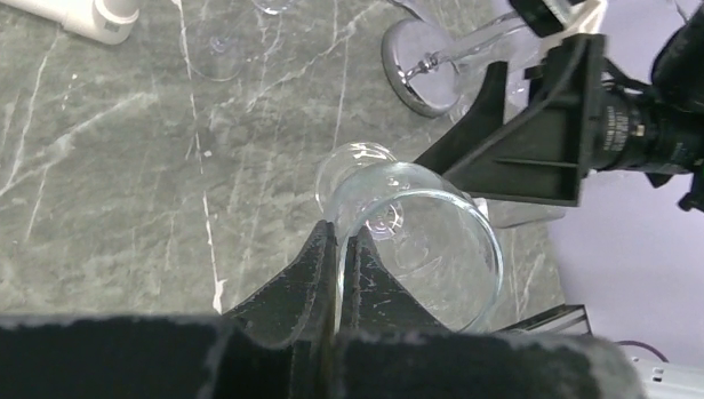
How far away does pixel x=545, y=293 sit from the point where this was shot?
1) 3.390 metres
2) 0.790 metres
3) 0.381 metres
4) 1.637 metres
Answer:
2
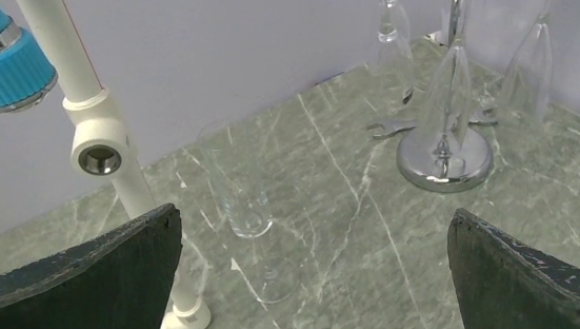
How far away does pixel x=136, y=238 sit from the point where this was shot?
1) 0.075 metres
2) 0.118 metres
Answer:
2
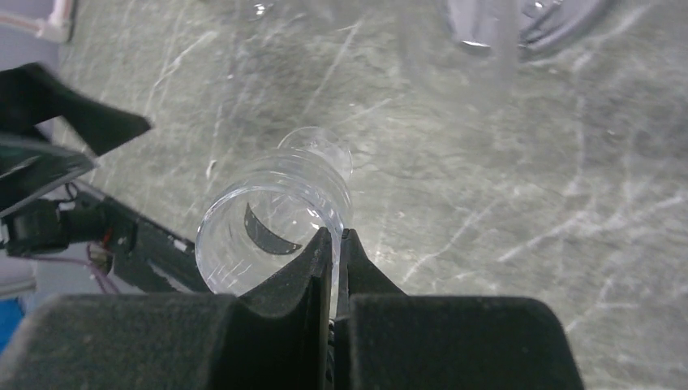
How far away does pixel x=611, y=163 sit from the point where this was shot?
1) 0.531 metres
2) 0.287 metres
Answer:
2
